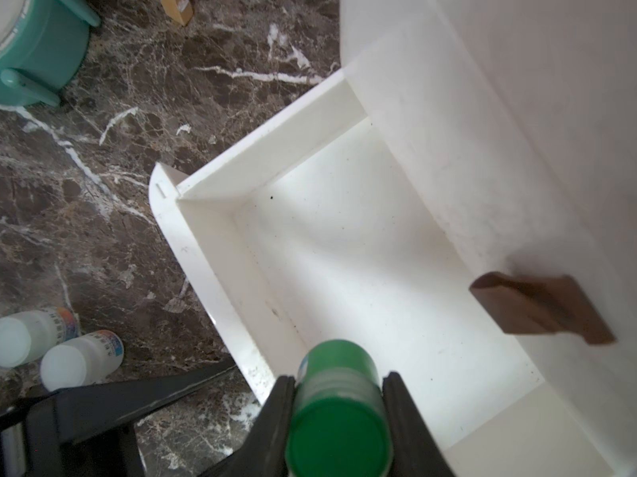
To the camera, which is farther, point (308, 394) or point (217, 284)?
point (217, 284)

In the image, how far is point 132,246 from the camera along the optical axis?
0.224 m

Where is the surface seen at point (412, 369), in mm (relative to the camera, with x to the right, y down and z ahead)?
(72, 93, 200)

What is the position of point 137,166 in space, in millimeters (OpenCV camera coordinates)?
(-146, -55, 225)

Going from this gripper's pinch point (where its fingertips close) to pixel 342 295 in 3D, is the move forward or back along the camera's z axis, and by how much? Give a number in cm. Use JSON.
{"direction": "forward", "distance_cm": 11.0}

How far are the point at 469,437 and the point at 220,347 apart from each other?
0.202 meters

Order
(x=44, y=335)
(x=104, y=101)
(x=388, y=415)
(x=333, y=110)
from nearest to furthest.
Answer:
(x=388, y=415), (x=333, y=110), (x=44, y=335), (x=104, y=101)

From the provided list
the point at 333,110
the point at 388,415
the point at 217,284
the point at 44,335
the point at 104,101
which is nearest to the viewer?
the point at 388,415

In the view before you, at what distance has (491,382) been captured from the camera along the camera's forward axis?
19.7 cm

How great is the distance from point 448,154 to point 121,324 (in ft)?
0.857

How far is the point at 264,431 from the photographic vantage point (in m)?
0.068

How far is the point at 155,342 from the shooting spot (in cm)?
22.2

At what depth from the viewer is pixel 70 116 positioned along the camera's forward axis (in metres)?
0.230

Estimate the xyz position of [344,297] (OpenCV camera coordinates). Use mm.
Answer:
(21, 43, 205)

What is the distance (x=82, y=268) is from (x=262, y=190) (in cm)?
16.1

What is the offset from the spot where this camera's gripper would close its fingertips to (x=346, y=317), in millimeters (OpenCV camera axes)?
(16, 5, 110)

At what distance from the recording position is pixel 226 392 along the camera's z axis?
217 millimetres

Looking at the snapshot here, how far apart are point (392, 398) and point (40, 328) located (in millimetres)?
252

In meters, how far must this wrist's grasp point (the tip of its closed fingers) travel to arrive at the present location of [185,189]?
0.105

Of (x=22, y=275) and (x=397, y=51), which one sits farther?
(x=22, y=275)

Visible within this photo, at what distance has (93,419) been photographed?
0.120 meters

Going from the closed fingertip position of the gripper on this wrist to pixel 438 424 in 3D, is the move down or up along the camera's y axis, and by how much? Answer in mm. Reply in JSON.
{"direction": "down", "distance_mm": 82}

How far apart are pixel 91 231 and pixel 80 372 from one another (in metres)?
0.100

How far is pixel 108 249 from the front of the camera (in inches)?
8.89

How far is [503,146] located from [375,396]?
0.072m

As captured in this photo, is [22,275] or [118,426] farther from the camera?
[22,275]

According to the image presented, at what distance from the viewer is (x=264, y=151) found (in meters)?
0.148
